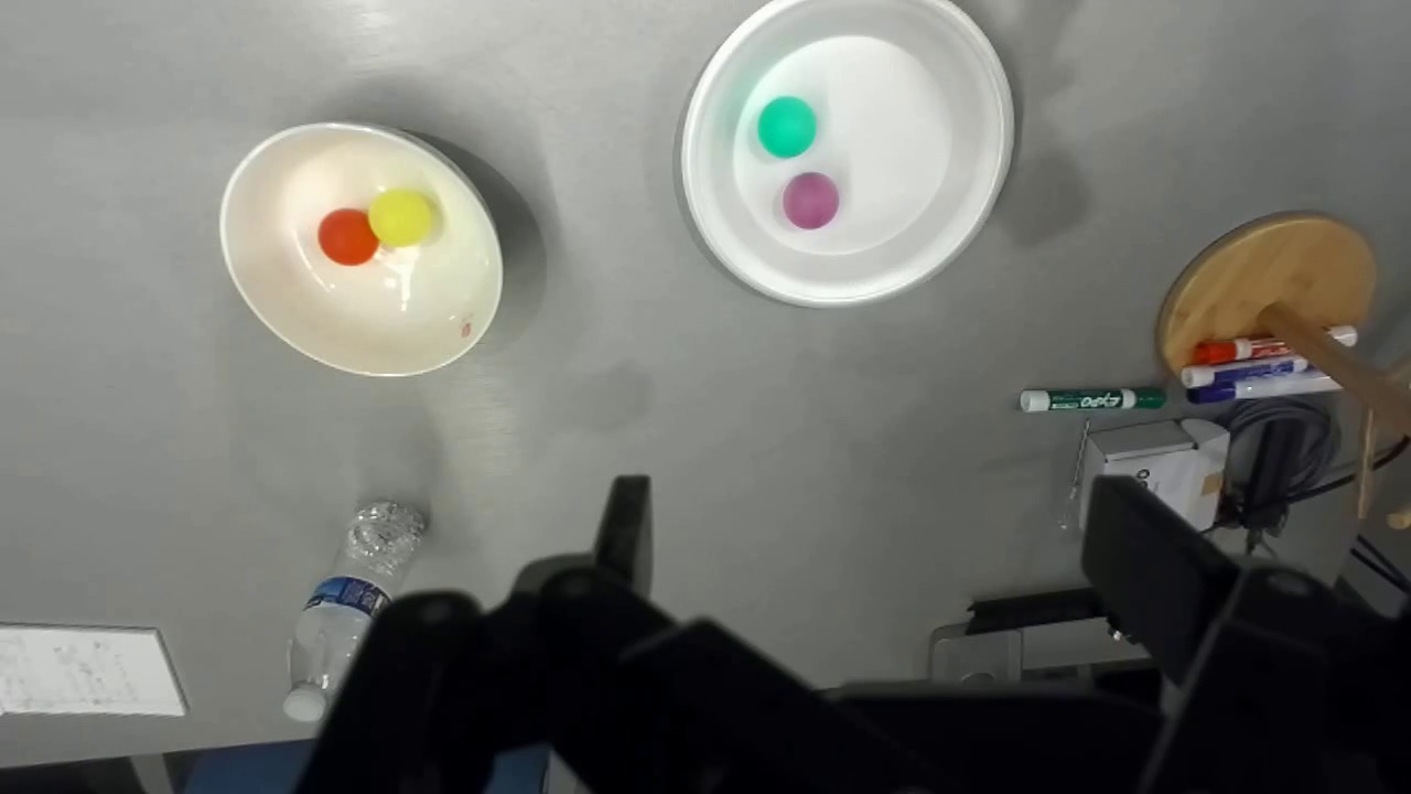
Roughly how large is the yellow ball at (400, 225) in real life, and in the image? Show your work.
Real size ≈ 3.7 cm
Opposite edges: (400, 190), (400, 246)
Apparent size = 246 - 190 = 56 px
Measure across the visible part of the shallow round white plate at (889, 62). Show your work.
Real size ≈ 22.4 cm
Opposite edges: (681, 153), (1010, 153)
Apparent size = 1010 - 681 = 329 px
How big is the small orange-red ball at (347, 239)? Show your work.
Real size ≈ 3.7 cm
Opposite edges: (335, 211), (358, 264)
Apparent size = sqrt((358 - 335)^2 + (264 - 211)^2) = 58 px
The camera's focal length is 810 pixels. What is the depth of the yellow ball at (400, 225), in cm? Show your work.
Depth = focal length * real size / apparent size = 810 * 3.7 / 56 = 53.5 cm
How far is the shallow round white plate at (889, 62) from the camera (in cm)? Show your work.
Depth = focal length * real size / apparent size = 810 * 22.4 / 329 = 55.1 cm
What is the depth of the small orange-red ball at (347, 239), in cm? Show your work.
Depth = focal length * real size / apparent size = 810 * 3.7 / 58 = 51.7 cm
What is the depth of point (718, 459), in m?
0.718
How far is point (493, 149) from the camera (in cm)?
56.3
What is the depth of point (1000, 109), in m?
0.538
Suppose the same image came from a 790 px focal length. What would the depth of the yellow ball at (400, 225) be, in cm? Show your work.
Depth = focal length * real size / apparent size = 790 * 3.7 / 56 = 52.2 cm
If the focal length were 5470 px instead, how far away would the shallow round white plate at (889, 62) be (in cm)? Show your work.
Depth = focal length * real size / apparent size = 5470 * 22.4 / 329 = 372.4 cm
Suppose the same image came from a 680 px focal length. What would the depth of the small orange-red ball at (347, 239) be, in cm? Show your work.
Depth = focal length * real size / apparent size = 680 * 3.7 / 58 = 43.4 cm
